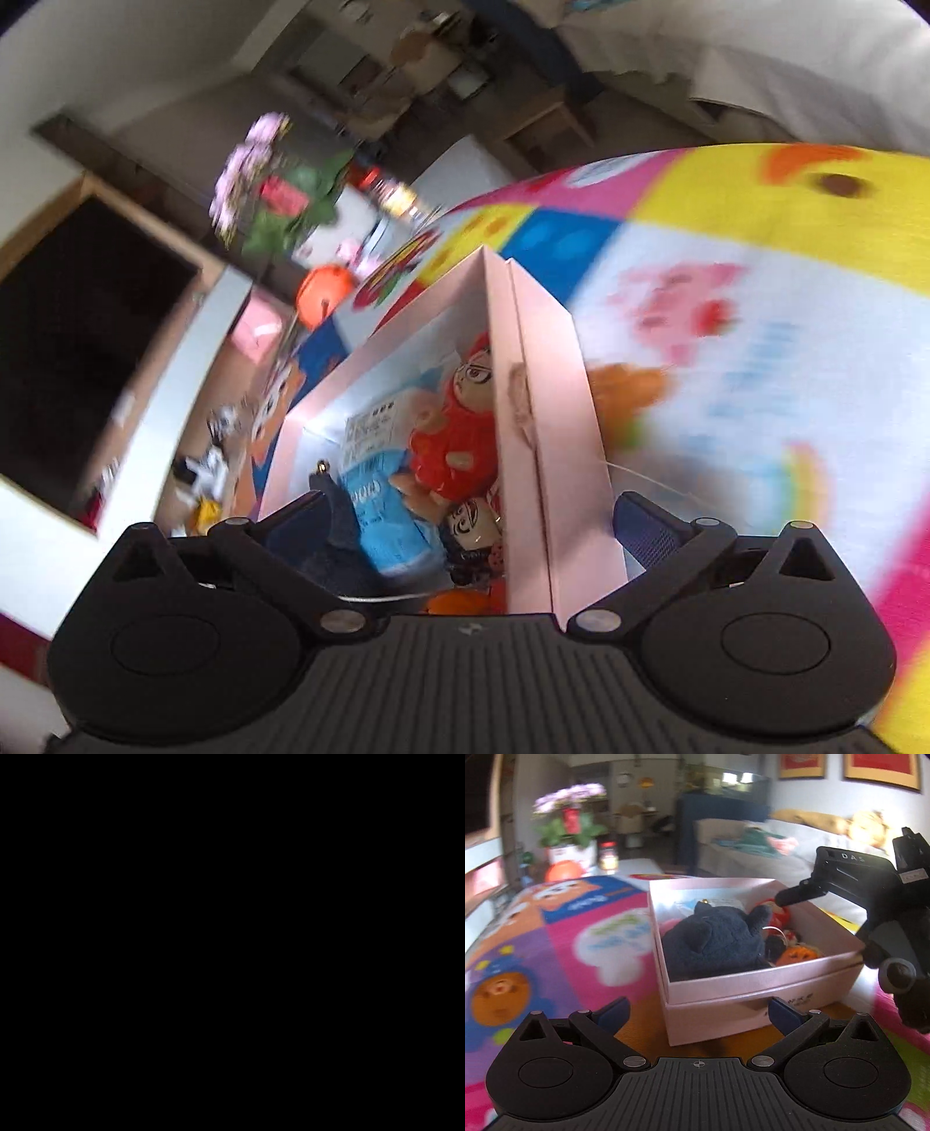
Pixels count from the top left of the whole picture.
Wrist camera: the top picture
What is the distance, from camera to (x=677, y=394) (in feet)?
0.486

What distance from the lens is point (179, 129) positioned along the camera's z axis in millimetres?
2545

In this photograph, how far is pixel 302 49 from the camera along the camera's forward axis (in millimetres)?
3994

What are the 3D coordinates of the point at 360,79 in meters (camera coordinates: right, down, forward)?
(-1.450, -4.082, 4.384)

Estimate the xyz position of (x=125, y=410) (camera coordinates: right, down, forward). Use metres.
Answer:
(-1.595, 0.085, 1.517)

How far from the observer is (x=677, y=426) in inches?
5.59

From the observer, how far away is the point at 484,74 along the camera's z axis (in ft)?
10.675

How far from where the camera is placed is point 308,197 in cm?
101.5

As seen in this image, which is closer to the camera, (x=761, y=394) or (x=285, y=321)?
(x=761, y=394)

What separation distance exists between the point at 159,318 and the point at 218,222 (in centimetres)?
121.2

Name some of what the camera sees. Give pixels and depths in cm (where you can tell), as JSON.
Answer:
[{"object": "blue packet", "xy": [384, 510]}, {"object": "red doll", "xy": [459, 441]}, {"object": "orange fuzzy toy", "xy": [628, 388], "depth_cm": 16.6}]

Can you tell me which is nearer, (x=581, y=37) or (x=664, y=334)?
(x=664, y=334)

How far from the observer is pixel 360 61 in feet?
13.762

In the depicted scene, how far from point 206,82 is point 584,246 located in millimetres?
5194

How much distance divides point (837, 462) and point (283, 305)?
2.684 metres

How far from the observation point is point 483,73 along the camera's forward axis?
10.635 feet

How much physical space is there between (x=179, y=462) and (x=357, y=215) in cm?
158.1

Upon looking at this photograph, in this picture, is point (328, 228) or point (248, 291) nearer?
point (328, 228)
